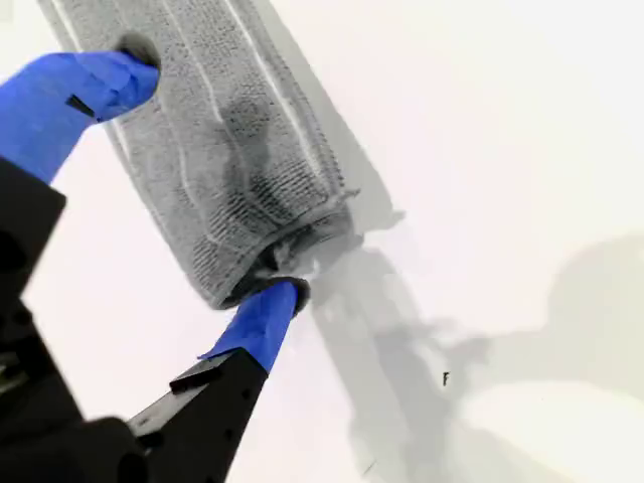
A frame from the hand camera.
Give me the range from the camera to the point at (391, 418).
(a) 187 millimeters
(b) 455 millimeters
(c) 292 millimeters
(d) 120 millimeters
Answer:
(a) 187 millimeters
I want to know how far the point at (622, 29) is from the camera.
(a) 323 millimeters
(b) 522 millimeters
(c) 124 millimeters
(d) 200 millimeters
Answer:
(c) 124 millimeters
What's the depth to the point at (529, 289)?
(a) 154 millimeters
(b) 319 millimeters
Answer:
(a) 154 millimeters
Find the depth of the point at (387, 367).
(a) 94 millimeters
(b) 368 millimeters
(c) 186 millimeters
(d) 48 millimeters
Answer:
(c) 186 millimeters
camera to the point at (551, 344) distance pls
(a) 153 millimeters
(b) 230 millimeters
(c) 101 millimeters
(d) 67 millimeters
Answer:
(a) 153 millimeters
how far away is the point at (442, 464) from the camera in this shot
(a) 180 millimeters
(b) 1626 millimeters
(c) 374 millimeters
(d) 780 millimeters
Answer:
(a) 180 millimeters
